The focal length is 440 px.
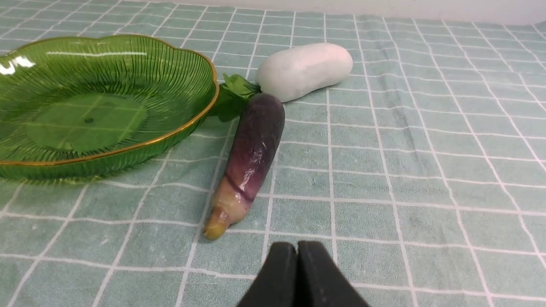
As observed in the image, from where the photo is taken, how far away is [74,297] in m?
0.27

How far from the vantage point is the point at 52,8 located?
0.70 m

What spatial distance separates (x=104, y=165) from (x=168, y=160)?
0.207 ft

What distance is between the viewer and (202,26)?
2.151ft

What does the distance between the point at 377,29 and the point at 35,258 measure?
55.4 cm

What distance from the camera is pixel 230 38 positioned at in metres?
0.62

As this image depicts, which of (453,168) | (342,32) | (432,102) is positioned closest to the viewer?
(453,168)

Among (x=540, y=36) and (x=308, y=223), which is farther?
(x=540, y=36)

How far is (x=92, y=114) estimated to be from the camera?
441 millimetres

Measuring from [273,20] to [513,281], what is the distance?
1.695ft

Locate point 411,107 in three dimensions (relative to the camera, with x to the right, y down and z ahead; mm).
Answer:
(149, -49, 475)

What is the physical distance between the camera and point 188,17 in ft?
2.25

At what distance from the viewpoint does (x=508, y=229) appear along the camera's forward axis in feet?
1.07

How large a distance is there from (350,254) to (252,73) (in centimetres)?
29.5

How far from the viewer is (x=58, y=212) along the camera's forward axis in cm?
32.8

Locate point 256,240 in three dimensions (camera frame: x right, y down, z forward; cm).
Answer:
(-1.1, 6.1, 30.9)

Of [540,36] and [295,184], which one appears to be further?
[540,36]

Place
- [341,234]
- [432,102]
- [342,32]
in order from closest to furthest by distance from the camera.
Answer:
[341,234] → [432,102] → [342,32]

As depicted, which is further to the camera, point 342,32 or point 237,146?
point 342,32

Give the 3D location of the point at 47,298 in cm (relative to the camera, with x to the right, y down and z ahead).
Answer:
(-13.3, 8.6, 26.6)

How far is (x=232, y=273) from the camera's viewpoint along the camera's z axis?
0.29 meters

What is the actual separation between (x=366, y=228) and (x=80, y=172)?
0.700 feet

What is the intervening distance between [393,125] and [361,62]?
154mm
